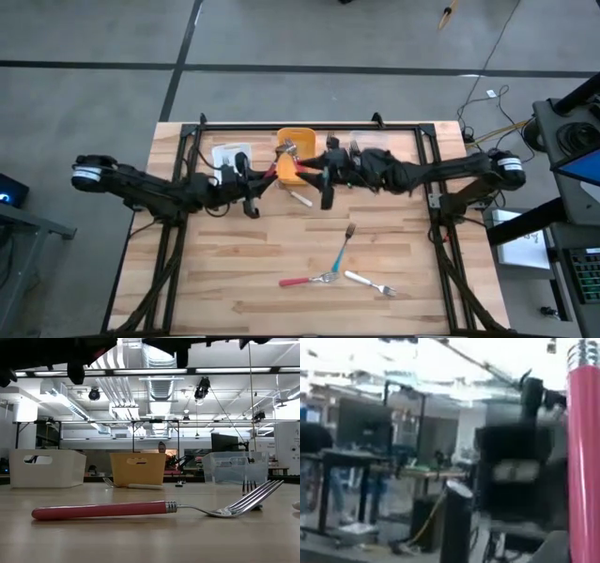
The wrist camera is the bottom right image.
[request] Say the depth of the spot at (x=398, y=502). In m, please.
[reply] approximately 5.386m
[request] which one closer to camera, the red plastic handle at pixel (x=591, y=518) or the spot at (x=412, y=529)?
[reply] the red plastic handle at pixel (x=591, y=518)
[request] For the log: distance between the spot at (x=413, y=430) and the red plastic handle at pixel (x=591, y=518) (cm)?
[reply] approximately 539.8cm
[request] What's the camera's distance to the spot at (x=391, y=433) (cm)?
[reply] approximately 464.1cm
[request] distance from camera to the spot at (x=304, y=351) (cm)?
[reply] approximately 585.4cm
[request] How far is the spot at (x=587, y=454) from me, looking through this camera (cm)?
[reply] approximately 8.3cm
